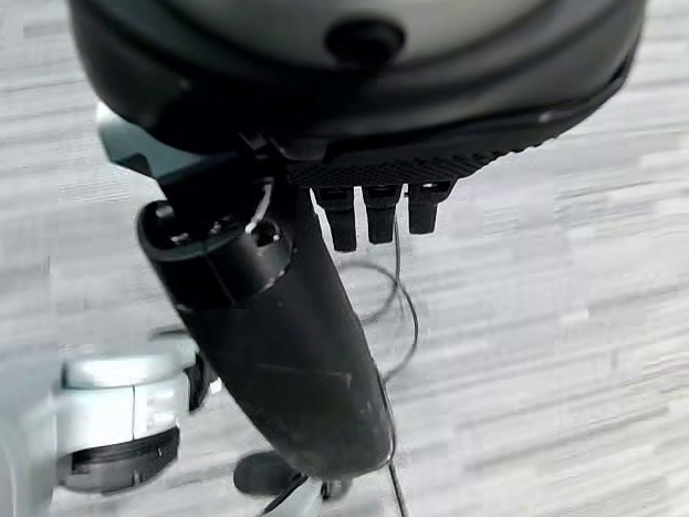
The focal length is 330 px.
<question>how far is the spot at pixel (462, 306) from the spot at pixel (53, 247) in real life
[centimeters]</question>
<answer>74.3</answer>
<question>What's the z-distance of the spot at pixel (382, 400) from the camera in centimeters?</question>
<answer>11.3</answer>
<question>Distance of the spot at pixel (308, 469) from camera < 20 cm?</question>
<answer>Yes</answer>
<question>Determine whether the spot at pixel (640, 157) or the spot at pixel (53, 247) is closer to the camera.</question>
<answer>spot at pixel (53, 247)</answer>
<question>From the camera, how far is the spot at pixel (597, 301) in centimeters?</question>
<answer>68.0</answer>
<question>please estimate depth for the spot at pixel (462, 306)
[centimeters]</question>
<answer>65.0</answer>
